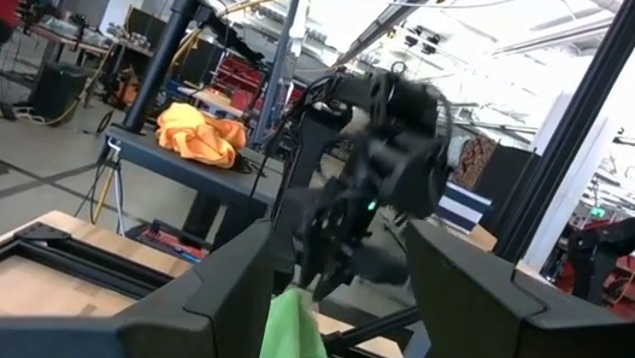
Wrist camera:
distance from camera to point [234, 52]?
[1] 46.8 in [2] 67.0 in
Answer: 1
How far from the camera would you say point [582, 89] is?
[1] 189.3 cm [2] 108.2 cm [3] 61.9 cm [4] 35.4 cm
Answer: 3
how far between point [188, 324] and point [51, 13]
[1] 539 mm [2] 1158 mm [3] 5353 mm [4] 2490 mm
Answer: 3
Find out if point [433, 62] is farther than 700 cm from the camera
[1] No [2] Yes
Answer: 1
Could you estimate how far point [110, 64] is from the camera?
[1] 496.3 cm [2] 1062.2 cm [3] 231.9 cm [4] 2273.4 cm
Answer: 1
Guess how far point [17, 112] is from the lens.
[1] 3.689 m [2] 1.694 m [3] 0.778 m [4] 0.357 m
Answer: 1
